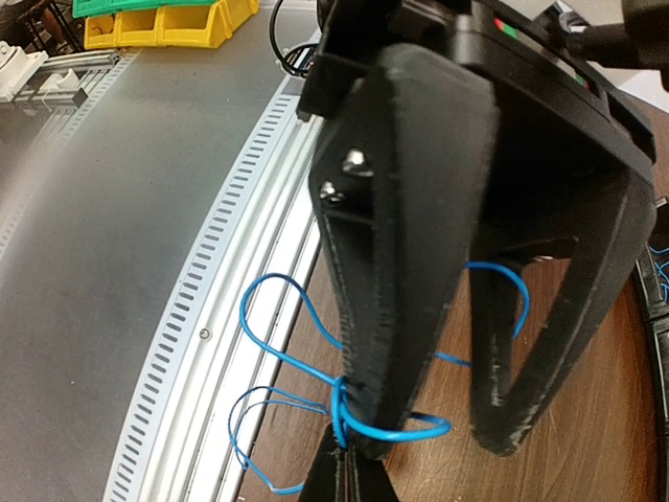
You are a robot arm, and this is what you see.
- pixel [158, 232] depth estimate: 36 cm
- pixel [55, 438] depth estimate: 26 cm
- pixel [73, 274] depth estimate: 34 cm
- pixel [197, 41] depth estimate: 47 cm
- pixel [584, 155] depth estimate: 6 cm
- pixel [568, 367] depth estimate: 7 cm
